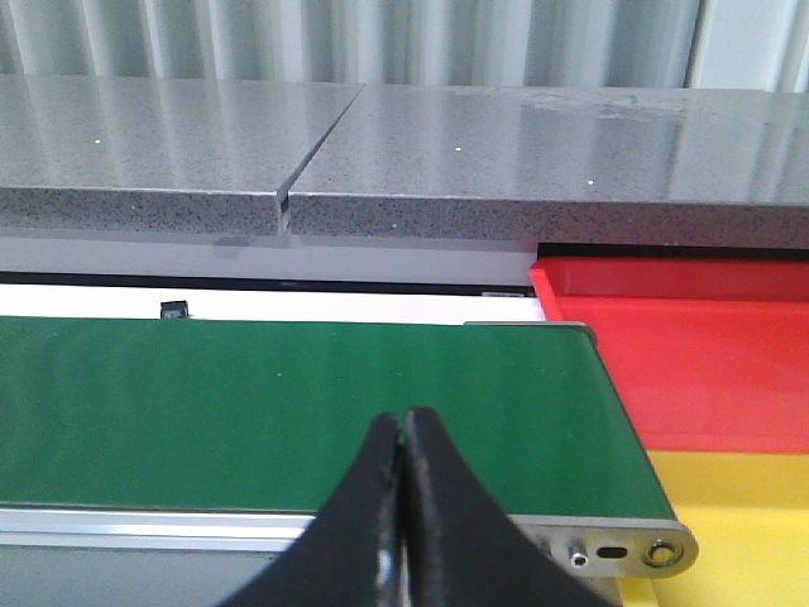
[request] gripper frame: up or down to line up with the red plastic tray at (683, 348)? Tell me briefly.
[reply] It's down in the gripper's frame.
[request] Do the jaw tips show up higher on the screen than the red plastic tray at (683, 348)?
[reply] No.
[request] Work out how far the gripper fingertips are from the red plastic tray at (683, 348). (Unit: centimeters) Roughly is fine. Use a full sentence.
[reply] The separation between the fingertips and the red plastic tray at (683, 348) measures 43 cm.
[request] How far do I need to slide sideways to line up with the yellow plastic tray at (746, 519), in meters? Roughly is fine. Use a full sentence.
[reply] The TCP must translate sideways to align with the yellow plastic tray at (746, 519), by 0.18 m to the right.
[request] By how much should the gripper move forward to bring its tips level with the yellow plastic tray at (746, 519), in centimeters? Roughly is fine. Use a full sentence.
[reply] The approach depth from the fingertips to the yellow plastic tray at (746, 519) is about 17 cm.
